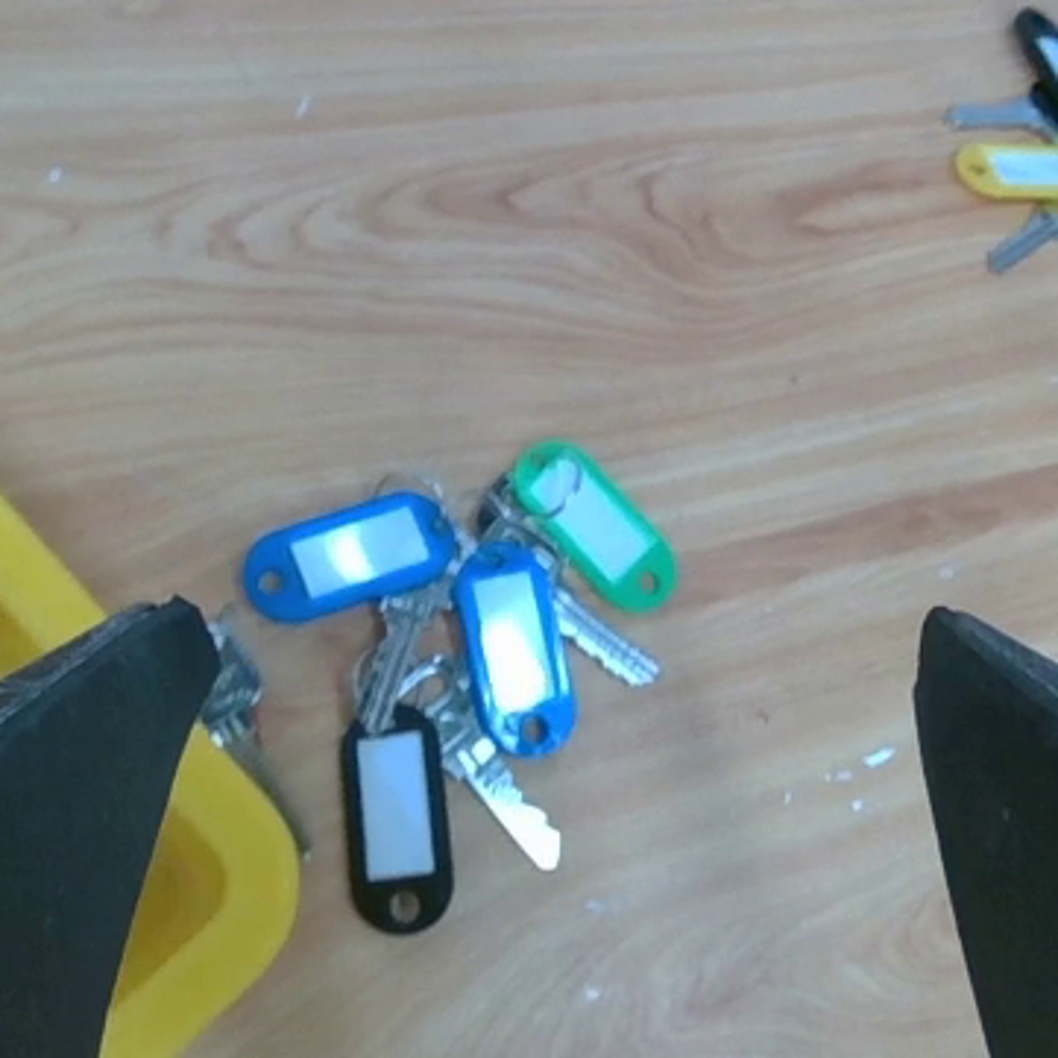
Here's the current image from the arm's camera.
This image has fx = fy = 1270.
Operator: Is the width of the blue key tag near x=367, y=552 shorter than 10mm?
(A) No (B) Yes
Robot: (A)
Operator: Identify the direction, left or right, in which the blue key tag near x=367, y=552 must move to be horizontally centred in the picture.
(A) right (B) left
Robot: (A)
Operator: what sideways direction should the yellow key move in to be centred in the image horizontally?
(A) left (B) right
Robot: (A)
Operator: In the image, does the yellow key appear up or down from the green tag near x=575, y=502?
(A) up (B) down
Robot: (A)
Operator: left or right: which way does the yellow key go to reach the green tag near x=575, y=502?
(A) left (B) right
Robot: (A)
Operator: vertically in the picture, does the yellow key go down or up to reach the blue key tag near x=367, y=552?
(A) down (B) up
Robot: (A)
